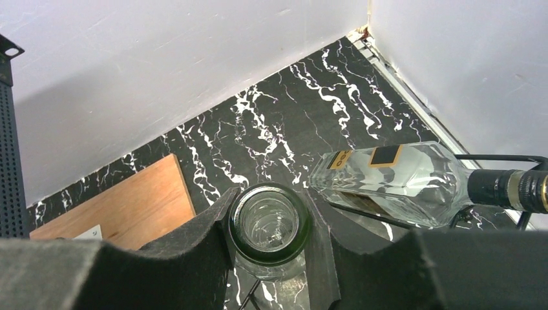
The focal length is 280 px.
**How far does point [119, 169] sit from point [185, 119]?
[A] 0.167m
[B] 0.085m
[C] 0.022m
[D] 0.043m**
A

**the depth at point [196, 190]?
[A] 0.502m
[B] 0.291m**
A

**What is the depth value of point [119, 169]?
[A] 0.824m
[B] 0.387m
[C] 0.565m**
C

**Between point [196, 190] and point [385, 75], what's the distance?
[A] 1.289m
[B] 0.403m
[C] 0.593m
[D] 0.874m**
B

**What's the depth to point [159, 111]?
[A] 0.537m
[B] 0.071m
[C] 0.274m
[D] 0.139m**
A

